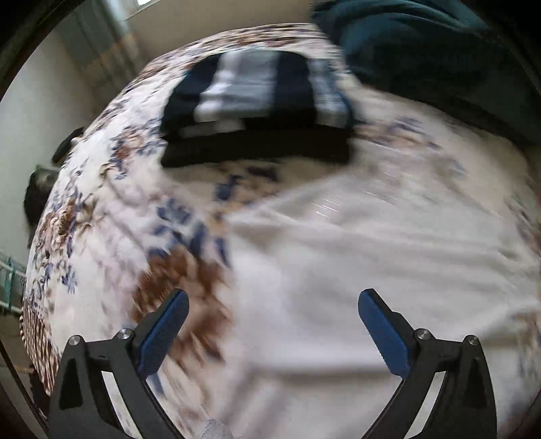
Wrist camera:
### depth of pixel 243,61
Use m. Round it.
0.31 meters

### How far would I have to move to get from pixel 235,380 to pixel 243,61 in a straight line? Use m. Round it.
0.51 meters

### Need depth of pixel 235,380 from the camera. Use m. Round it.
0.18 meters

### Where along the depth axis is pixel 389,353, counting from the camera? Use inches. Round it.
3 inches

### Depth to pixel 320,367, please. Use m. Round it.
0.18 meters

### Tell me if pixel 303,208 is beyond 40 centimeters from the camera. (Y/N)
N

